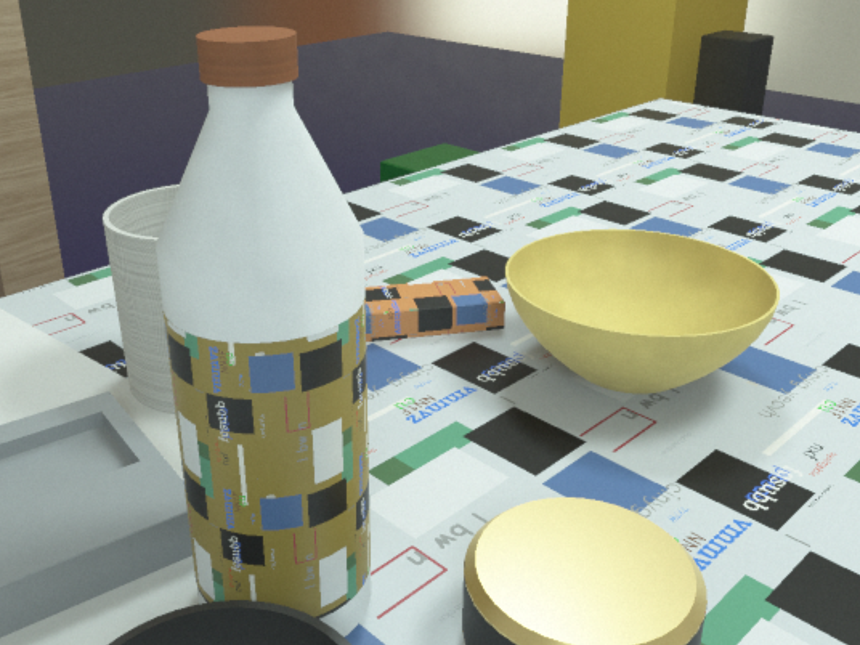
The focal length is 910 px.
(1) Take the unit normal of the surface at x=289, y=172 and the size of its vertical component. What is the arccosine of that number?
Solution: roughly 64 degrees
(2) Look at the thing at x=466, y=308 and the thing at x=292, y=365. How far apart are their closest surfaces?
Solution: roughly 17.6 cm
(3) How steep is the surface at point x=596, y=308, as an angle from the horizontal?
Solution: roughly 44 degrees
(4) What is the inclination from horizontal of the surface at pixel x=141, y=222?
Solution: roughly 89 degrees
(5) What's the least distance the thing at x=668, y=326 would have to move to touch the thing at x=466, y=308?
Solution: roughly 2.2 cm
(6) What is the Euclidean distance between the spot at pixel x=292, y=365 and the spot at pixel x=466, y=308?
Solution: roughly 28.7 cm
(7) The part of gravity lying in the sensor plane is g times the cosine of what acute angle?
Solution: roughly 27 degrees
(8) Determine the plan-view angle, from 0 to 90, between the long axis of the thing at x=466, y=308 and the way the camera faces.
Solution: roughly 77 degrees
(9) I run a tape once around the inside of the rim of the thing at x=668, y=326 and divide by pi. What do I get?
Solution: roughly 14.2 cm
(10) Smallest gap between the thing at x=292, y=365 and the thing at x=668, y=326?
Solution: roughly 14.9 cm
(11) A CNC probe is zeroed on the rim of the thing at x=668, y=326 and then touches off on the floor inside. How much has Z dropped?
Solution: roughly 5.4 cm
